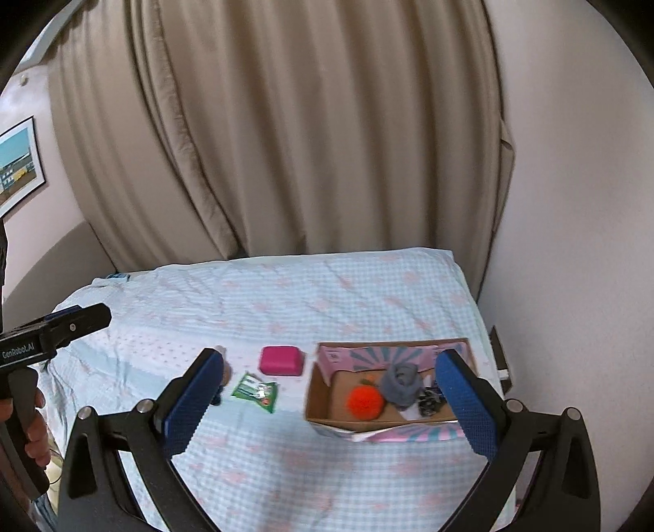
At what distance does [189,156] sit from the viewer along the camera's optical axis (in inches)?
28.08

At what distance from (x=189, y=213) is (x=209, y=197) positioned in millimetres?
118

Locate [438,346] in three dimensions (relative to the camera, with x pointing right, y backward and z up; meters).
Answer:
(0.219, -0.441, -0.140)

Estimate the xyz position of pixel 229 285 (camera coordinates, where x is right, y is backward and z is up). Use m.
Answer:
(-0.335, -0.823, -0.039)

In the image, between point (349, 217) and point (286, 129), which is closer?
point (286, 129)

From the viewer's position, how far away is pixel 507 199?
597 millimetres

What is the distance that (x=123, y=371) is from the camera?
0.58 meters

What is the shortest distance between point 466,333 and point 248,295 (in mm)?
644

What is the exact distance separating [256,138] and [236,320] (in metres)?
0.57

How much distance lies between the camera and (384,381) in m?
0.44

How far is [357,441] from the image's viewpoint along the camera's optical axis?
0.40 metres

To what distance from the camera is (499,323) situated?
682mm

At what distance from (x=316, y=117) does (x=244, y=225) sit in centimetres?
46.7

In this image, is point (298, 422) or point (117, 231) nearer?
point (298, 422)

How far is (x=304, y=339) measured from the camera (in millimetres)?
619

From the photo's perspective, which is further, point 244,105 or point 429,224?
point 429,224

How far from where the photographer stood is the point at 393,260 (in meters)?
0.75
